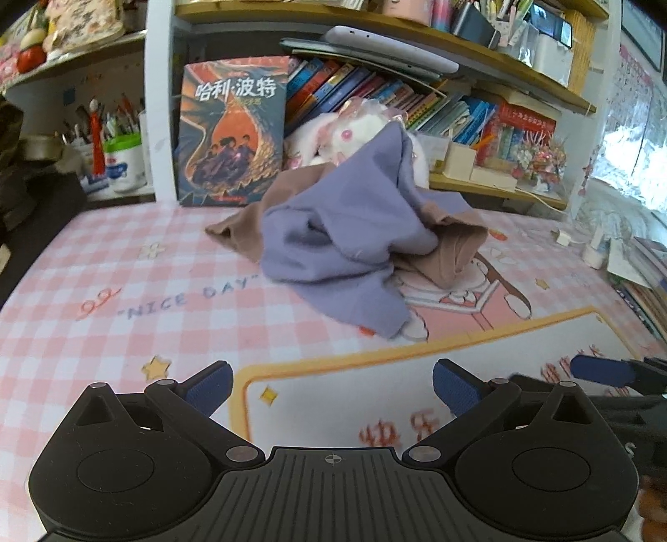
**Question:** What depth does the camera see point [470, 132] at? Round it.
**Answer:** 22 inches

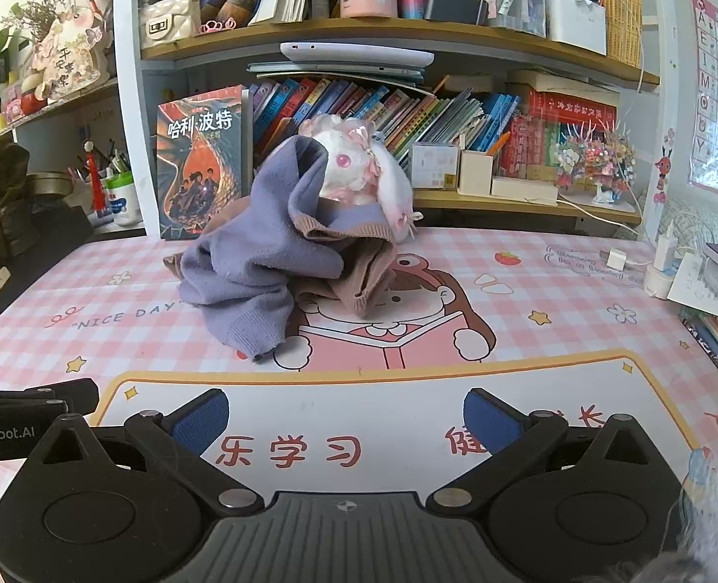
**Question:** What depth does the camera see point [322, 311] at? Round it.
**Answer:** 15 inches

